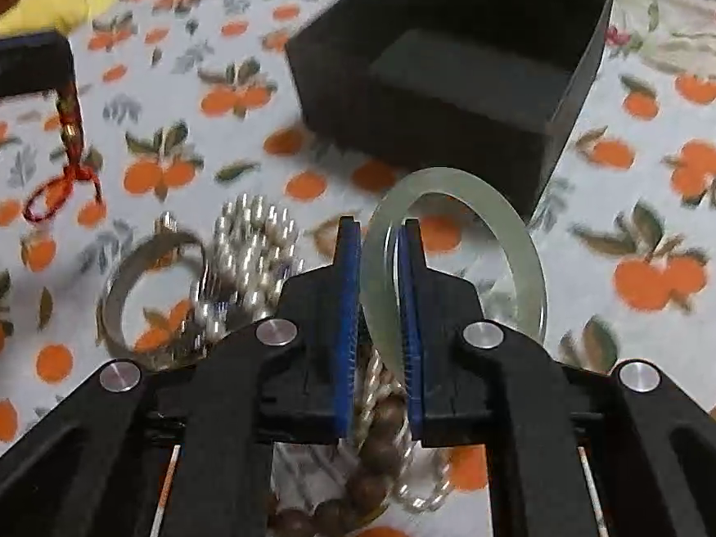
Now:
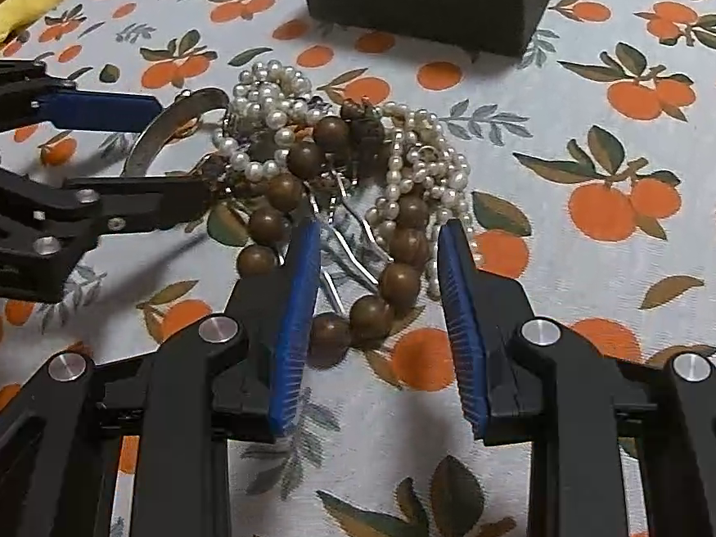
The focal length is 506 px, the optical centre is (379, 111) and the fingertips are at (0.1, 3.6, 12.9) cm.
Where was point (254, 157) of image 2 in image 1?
[230, 326]
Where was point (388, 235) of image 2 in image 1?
[360, 440]
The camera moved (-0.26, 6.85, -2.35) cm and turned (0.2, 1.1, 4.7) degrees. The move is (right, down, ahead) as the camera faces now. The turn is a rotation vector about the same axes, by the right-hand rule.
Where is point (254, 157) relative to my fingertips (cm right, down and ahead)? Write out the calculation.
Same point in image 1: (230, 326)
Lens distortion: too large to triangulate
Depth ~ 19.4 cm
Right of the camera = (x - centre x) * depth / focal length = (254 - 379) * 19.4 / 506 = -4.8 cm
Down from the camera = (y - centre y) * depth / focal length = (157 - 111) * 19.4 / 506 = 1.8 cm
From the fingertips = (right, down, depth) - fingertips = (-4.8, 1.8, 19.4) - (0.1, 3.6, 12.9) = (-4.9, -1.8, 6.5) cm
If I closed now, would that point be between the fingertips? no
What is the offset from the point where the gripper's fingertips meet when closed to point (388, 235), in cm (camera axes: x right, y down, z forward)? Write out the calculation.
Same point in image 1: (360, 440)
Lens distortion: too large to triangulate
Depth ~ 16.5 cm
Right of the camera = (x - centre x) * depth / focal length = (388 - 379) * 16.5 / 506 = 0.3 cm
Down from the camera = (y - centre y) * depth / focal length = (235 - 111) * 16.5 / 506 = 4.0 cm
From the fingertips = (right, down, depth) - fingertips = (0.3, 4.0, 16.5) - (0.1, 3.6, 12.9) = (0.2, 0.4, 3.6) cm
If I closed now, would that point be between the fingertips? no
